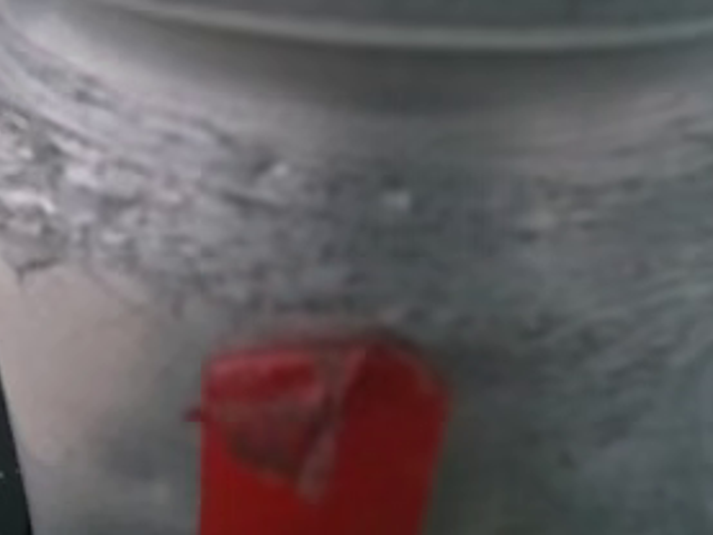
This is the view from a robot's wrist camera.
Q1. depth from camera for pixel (x=83, y=248)
A1. 5.6 cm

Q2. Report the point-to-point distance between pixel (x=129, y=502) and pixel (x=289, y=425).
A2. 1.0 cm

Q3. Range to pixel (x=289, y=425)?
A3. 5.8 cm

Q4. quick q: pixel (x=129, y=502) under 2.8 cm from the cam?
A4. no

Q5. What is the distance between the camera and pixel (x=135, y=500)?
A5. 5.6 cm

Q6. How far apart are pixel (x=83, y=248) and pixel (x=135, y=500) in real space, point to point?
A6. 1.4 cm

